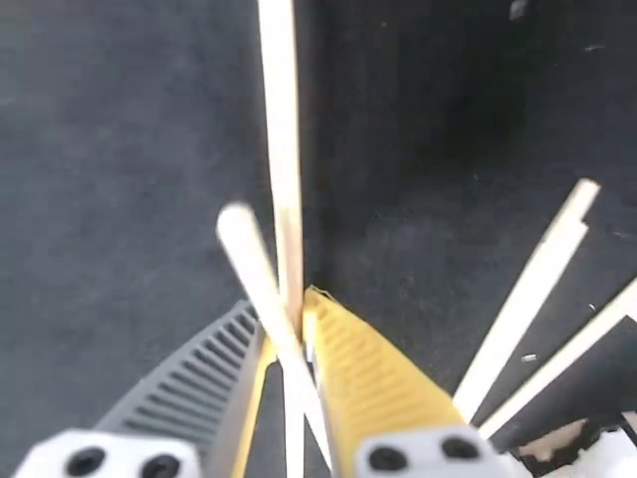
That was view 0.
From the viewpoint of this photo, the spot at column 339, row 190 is 5.1 inches away.
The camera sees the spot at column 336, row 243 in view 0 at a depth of 5.5 inches.
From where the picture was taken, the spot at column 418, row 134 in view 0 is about 4.8 inches away.
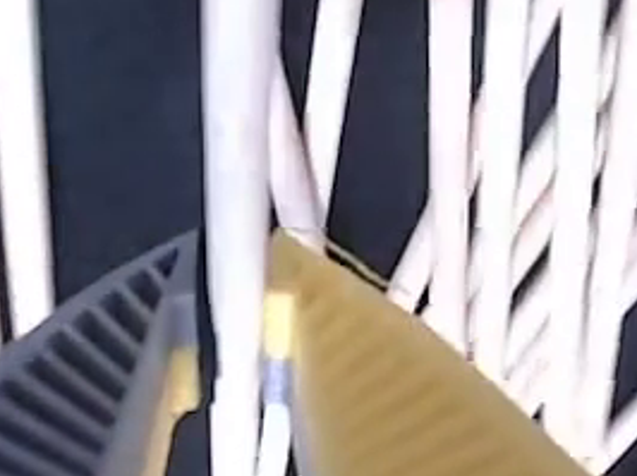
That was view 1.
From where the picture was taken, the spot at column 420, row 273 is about 7.2 inches away.
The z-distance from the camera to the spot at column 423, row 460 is 3.9 inches.
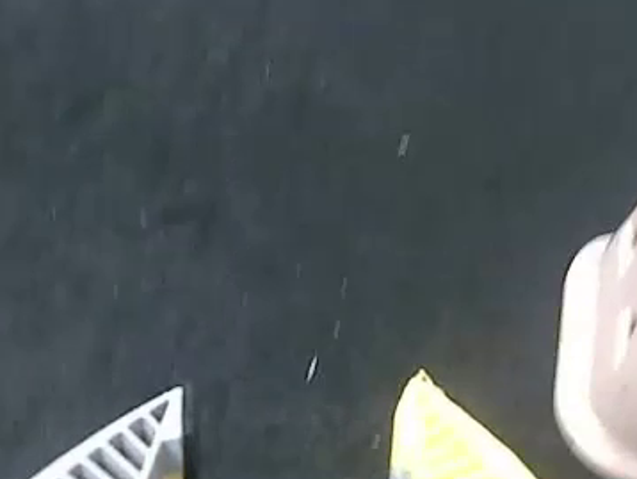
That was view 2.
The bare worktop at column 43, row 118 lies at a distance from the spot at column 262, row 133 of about 2.6 inches.
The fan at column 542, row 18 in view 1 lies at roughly 6.0 inches from the camera.
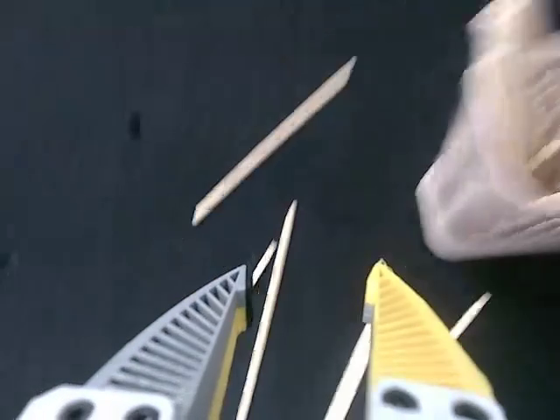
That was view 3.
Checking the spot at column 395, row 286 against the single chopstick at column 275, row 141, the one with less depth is the spot at column 395, row 286.
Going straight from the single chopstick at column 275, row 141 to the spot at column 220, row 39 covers 4.2 inches.
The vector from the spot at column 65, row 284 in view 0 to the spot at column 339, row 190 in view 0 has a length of 3.5 inches.
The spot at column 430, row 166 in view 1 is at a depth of 6.7 inches.
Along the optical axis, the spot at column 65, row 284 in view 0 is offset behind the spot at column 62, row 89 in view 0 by 1.3 inches.
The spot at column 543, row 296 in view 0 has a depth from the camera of 6.3 inches.
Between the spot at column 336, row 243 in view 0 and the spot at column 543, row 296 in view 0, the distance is 3.1 inches.
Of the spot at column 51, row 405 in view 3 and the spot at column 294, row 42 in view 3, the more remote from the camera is the spot at column 294, row 42 in view 3.
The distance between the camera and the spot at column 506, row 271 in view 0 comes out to 6.0 inches.
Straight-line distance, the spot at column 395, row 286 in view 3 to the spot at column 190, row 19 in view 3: 12.6 inches.
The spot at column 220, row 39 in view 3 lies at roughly 13.6 inches from the camera.
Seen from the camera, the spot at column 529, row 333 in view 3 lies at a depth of 10.6 inches.
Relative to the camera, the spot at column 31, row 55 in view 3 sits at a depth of 14.9 inches.
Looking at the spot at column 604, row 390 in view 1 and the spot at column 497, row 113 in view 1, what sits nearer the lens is the spot at column 497, row 113 in view 1.
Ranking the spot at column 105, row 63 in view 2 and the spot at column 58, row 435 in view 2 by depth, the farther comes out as the spot at column 105, row 63 in view 2.
